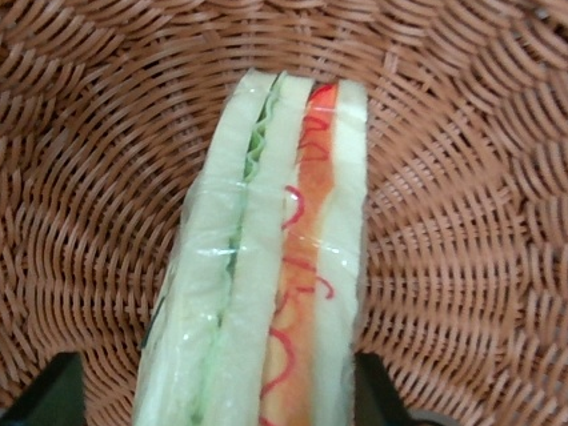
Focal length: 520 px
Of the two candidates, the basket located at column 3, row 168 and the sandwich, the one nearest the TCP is the sandwich.
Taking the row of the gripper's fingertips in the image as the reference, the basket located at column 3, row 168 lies above it.
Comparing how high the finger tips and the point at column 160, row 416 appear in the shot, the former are higher.
